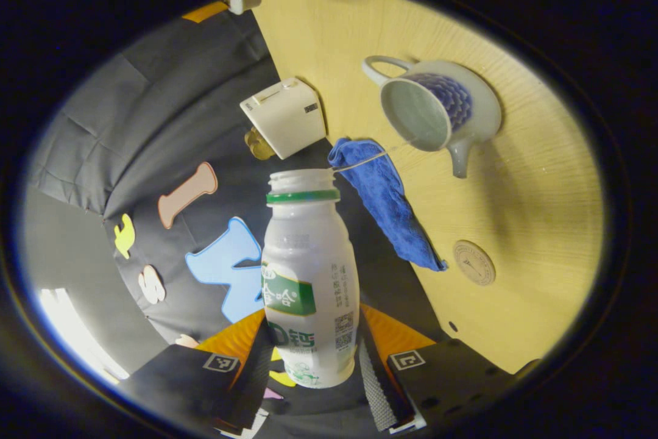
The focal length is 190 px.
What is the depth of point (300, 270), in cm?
8.2
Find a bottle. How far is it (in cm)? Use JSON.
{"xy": [307, 260], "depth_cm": 8.3}
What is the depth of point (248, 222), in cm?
59.6
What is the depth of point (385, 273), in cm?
55.2
